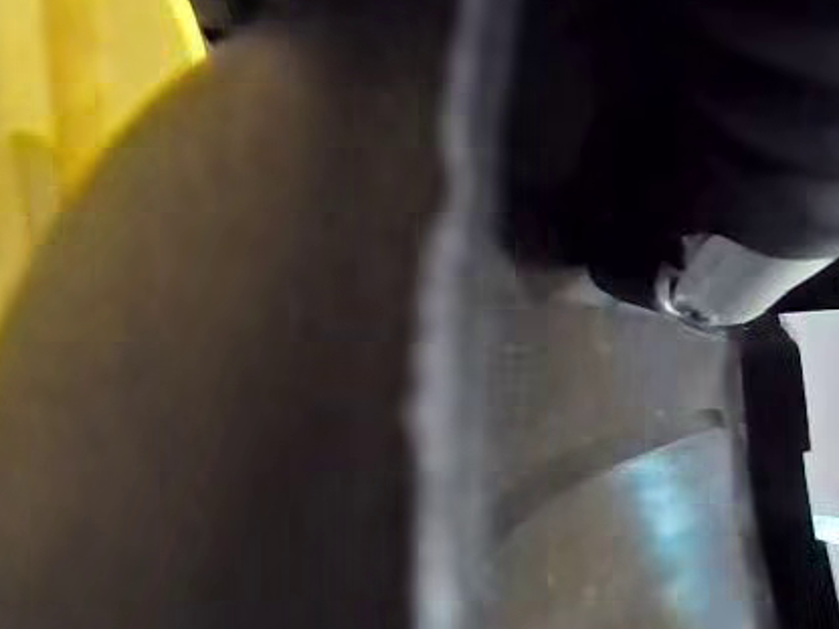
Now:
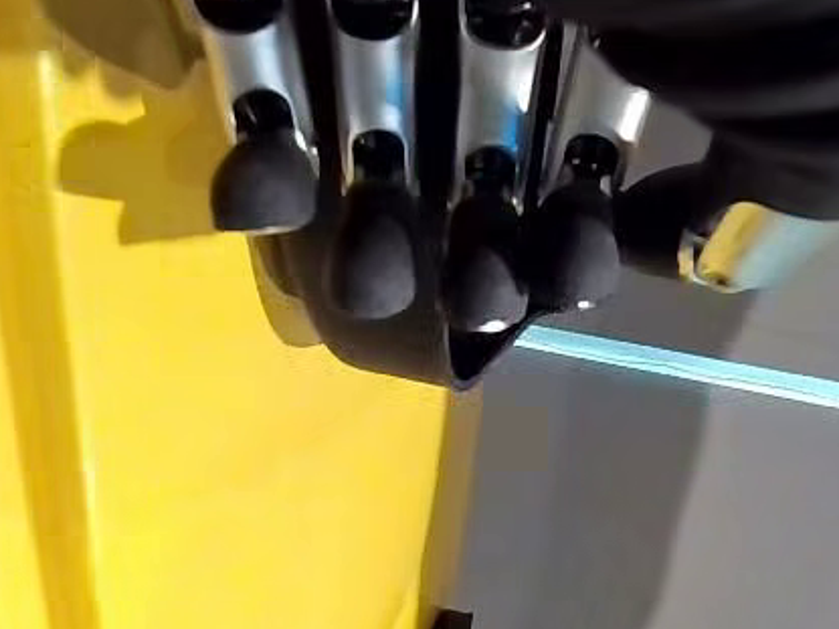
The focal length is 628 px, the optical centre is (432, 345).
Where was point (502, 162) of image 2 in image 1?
moved
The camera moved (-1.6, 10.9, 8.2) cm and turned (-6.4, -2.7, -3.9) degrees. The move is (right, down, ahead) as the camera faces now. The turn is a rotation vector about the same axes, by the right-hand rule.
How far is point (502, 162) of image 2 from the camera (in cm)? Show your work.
Match in image 1: it moved, so can't triangulate
Depth ≈ 10.3 cm
